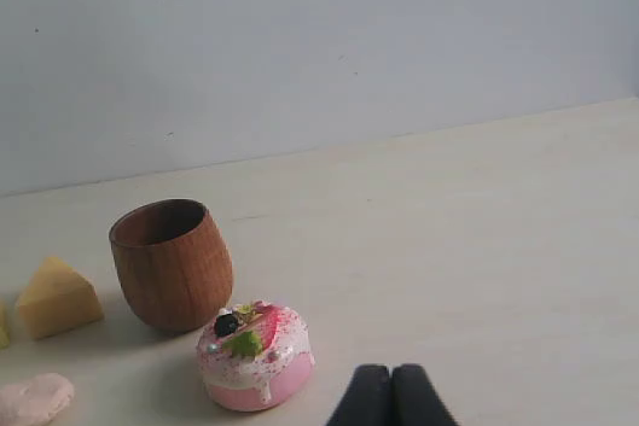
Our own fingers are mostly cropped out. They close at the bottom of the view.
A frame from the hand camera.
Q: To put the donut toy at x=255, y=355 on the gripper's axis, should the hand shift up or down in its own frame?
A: Move the gripper down.
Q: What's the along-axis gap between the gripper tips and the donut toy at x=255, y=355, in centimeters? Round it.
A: 19 centimeters in the pointing direction.
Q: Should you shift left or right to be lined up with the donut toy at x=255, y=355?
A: Easy: left.
